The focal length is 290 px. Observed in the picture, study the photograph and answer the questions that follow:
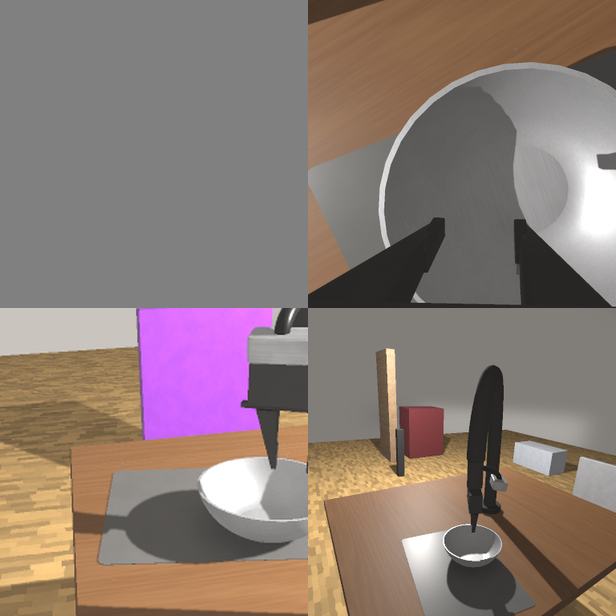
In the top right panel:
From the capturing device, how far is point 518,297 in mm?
191

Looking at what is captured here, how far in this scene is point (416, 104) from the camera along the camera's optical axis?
0.212 metres

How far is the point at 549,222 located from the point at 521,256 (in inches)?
4.51

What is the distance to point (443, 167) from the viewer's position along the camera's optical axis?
198 mm

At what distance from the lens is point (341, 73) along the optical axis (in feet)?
0.711

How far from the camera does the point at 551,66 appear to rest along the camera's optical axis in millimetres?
143

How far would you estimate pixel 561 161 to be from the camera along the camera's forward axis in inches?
7.74

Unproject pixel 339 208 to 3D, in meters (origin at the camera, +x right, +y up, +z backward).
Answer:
(-0.089, -0.040, -0.231)

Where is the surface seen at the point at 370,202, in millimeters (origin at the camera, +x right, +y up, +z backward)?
(-66, -36, -227)

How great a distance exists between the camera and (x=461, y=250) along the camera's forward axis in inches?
8.02

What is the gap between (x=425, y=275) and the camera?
0.602 feet

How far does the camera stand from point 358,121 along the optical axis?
8.66 inches

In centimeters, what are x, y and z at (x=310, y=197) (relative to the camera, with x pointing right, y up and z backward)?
(-10.9, -3.2, -23.4)
